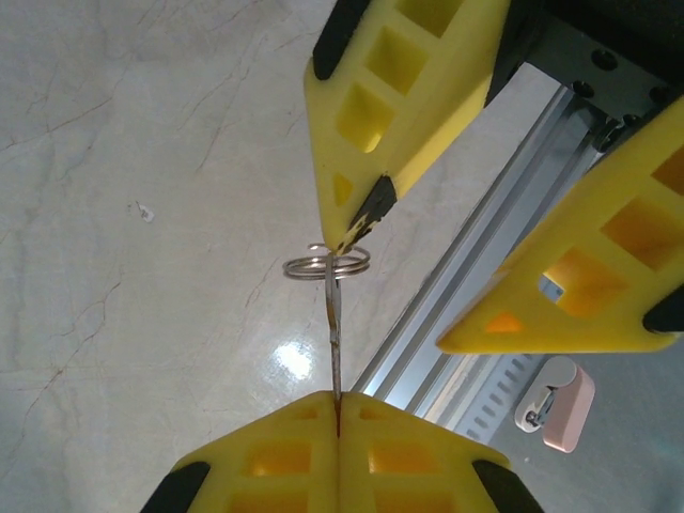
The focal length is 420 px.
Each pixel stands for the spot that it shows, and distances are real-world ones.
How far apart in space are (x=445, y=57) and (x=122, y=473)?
0.836ft

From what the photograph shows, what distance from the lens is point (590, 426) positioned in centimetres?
38.4

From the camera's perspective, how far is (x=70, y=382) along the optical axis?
0.208m

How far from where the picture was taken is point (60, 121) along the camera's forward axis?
0.614ft

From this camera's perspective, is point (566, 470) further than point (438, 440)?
Yes

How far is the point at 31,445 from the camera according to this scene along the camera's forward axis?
20.6cm

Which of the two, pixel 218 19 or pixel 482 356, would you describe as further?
pixel 482 356

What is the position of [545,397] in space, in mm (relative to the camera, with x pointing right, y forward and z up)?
(163, 324, -108)

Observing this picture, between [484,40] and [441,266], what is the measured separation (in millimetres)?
217

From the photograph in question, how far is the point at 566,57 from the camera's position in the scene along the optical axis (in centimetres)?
10.7

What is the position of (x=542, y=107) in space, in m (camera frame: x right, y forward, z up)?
(0.147, 0.296, 0.107)

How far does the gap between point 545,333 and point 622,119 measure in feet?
0.246

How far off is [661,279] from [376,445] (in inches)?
2.06

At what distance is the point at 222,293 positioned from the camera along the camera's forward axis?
0.230 metres

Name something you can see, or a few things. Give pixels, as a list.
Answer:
- key (333,342)

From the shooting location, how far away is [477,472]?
0.197ft

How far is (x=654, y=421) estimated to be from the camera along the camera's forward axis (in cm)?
42.5

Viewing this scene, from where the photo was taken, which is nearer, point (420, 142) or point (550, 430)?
point (420, 142)
